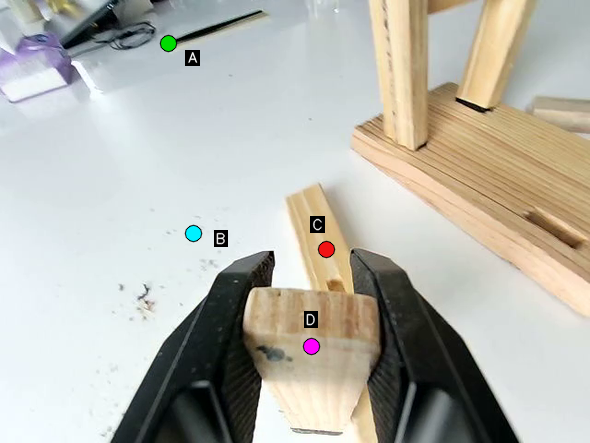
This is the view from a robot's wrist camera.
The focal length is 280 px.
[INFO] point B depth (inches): 9.7
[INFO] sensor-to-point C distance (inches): 7.7
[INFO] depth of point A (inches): 20.9
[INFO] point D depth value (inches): 2.5
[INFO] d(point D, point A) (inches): 26.2
